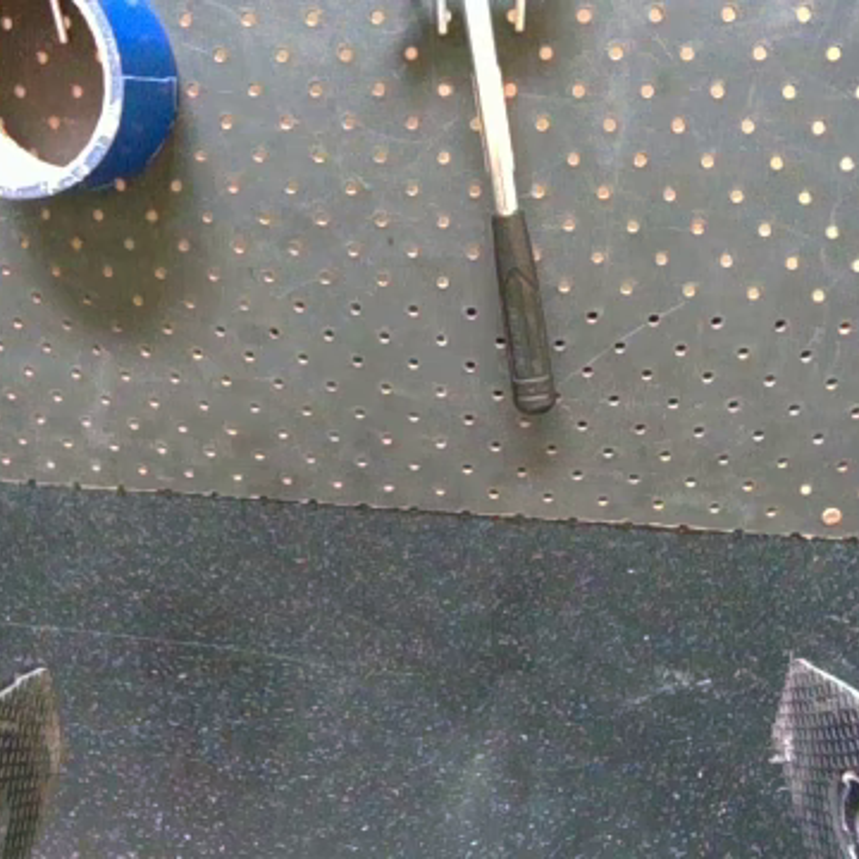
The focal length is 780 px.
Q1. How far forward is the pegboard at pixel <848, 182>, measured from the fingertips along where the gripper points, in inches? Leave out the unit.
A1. 9.9

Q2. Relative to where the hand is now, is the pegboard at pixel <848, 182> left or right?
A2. right

